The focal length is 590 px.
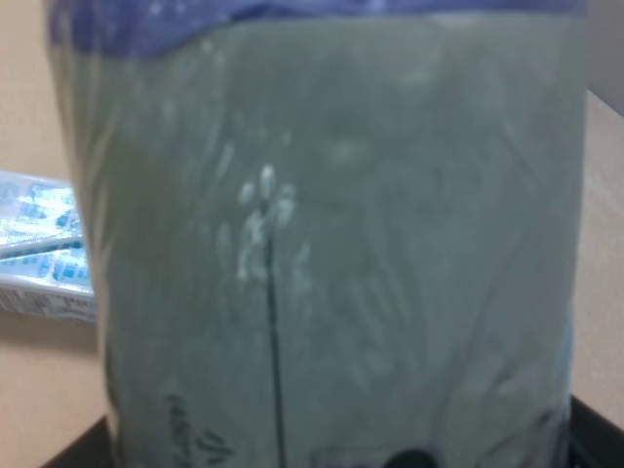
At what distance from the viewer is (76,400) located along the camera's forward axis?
312 mm

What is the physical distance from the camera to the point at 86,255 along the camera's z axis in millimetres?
319

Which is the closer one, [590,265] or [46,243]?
[46,243]

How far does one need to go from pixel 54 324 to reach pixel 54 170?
105 mm

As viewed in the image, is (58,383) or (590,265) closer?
(58,383)

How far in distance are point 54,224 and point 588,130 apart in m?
0.386

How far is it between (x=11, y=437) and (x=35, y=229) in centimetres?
10.8

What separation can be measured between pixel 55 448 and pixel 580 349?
30.3 cm

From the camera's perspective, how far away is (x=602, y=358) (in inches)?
14.45

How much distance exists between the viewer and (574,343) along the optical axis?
0.372 meters

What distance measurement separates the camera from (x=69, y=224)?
331mm

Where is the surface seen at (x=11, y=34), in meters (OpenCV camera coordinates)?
(-0.217, -0.144, 0.430)

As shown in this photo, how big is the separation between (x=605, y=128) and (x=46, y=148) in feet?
1.338

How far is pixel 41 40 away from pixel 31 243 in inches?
7.39

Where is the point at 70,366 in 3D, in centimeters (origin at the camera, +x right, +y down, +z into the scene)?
(-13.0, 7.0, 32.0)

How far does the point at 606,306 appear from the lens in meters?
0.386

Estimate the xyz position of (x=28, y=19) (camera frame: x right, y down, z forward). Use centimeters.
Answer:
(-21.0, -15.9, 44.1)

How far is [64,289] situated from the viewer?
306mm

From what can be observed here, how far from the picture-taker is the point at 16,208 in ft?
1.094

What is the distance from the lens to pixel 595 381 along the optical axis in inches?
14.11
